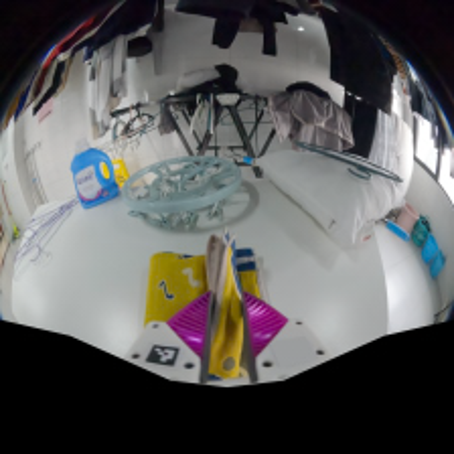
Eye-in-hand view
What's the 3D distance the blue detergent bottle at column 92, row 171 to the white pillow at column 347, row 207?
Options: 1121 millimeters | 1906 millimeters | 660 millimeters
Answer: 660 millimeters
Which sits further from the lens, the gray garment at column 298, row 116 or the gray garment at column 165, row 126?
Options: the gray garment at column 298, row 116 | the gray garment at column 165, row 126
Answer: the gray garment at column 165, row 126
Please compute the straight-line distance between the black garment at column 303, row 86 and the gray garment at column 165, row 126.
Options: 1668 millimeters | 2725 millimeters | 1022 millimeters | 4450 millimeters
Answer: 1022 millimeters
